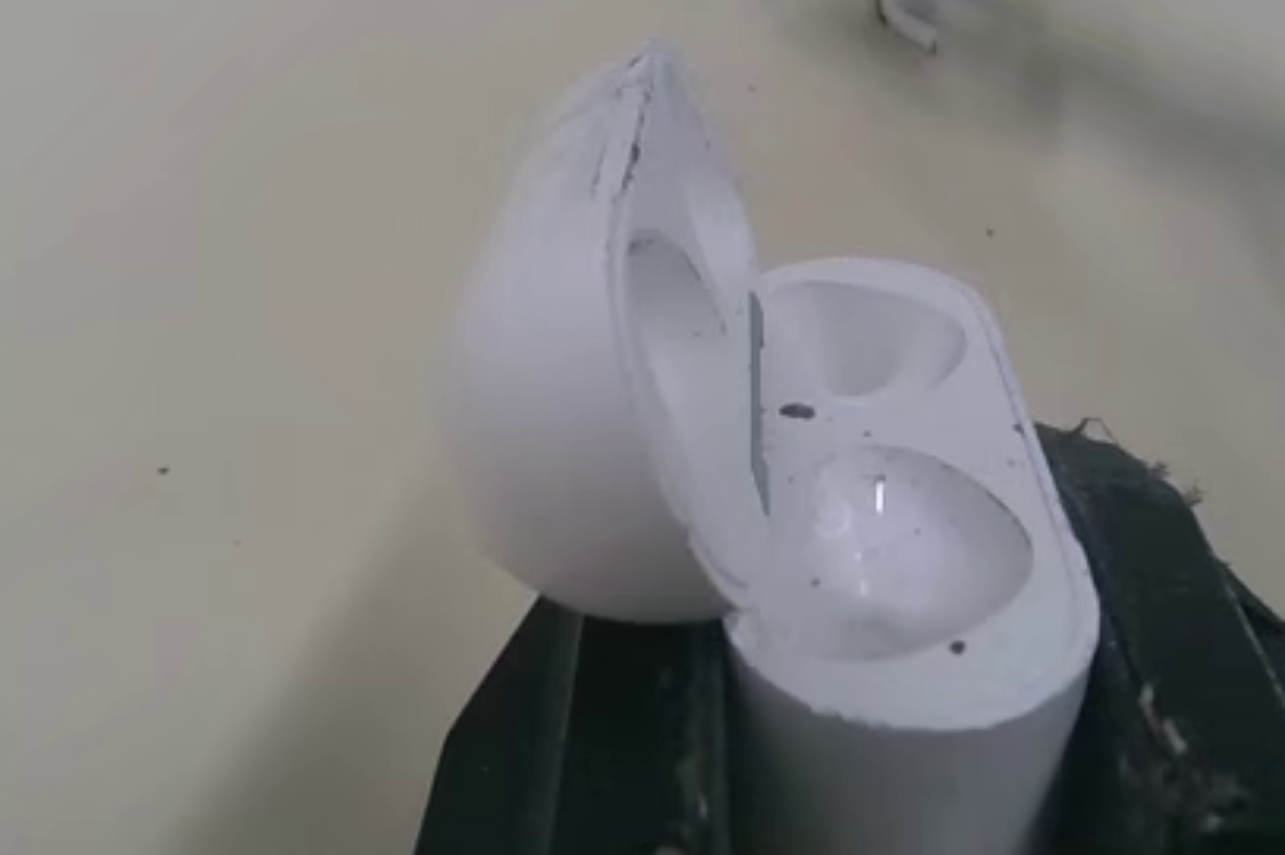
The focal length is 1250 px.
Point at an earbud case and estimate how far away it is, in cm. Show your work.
Pixel: (793, 457)
Edge pixels: (531, 154), (1041, 832)
Size in the image = √((1041 − 531)² + (832 − 154)²) = 848 px
Actual size ≈ 4.8 cm
Distance = focal length × actual size / size in the image = 1250 × 4.8 / 848 = 7.1 cm
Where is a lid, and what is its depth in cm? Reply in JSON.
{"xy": [617, 507], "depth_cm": 6.2}
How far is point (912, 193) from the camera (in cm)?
28.1
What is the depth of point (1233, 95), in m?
0.386
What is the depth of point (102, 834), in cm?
12.7
